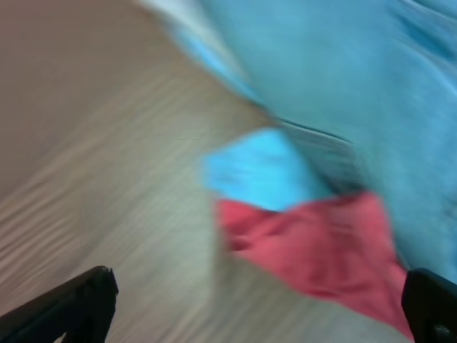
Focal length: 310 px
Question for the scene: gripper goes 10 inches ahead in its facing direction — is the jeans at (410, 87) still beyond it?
nope
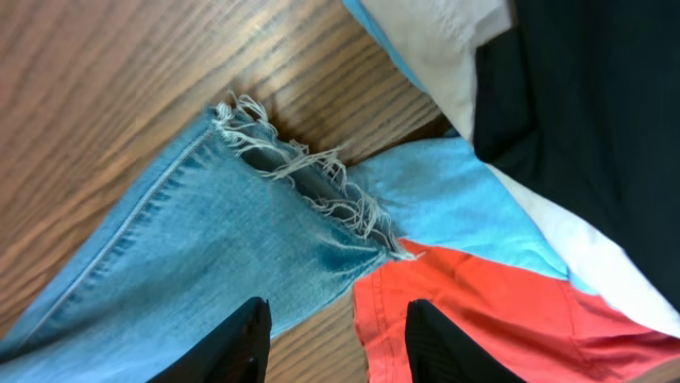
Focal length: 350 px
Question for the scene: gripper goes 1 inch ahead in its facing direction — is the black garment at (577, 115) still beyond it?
yep
